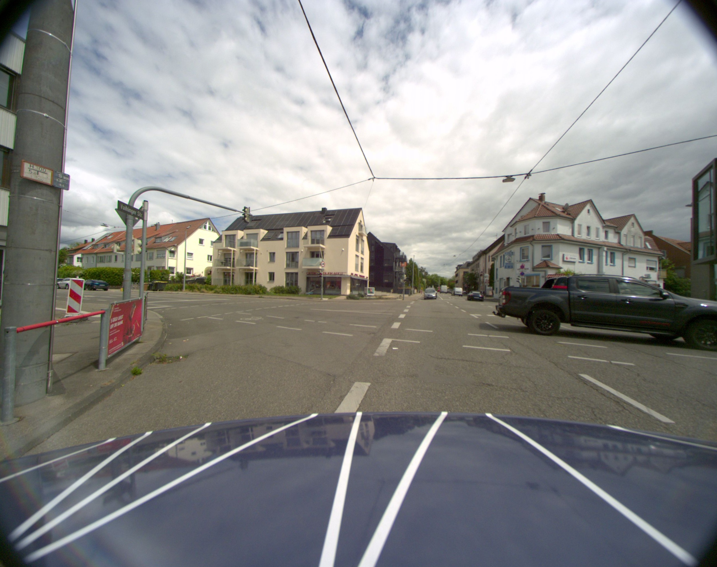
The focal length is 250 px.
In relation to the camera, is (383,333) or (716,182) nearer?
(383,333)

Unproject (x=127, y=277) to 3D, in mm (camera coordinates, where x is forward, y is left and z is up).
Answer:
(9473, 8760, 327)

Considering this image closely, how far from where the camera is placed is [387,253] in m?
48.3

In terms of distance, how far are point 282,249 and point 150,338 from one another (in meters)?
28.6

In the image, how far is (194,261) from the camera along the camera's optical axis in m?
46.8

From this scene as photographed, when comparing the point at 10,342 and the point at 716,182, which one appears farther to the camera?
the point at 716,182

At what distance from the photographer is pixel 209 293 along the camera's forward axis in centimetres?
3189

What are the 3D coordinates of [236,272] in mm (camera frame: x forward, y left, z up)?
(36450, 17920, 1941)

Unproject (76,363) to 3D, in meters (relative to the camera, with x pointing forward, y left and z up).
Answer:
(4.66, 5.25, -1.42)

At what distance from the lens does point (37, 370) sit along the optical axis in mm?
3025

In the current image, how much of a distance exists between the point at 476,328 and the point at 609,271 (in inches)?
1420

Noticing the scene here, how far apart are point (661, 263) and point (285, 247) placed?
61212 mm

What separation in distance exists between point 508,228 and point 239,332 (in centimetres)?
3916

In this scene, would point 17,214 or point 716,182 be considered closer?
point 17,214

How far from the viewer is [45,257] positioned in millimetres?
3075

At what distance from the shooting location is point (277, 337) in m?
7.60

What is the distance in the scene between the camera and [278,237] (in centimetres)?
3507

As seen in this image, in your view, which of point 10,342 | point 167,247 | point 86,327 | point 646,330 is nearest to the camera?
point 10,342

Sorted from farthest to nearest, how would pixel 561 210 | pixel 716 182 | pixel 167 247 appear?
pixel 167 247 > pixel 561 210 > pixel 716 182

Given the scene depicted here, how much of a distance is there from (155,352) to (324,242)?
28.0 m

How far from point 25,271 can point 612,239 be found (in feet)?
158

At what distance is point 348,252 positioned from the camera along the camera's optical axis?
31.7 metres

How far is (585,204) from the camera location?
31.1 m
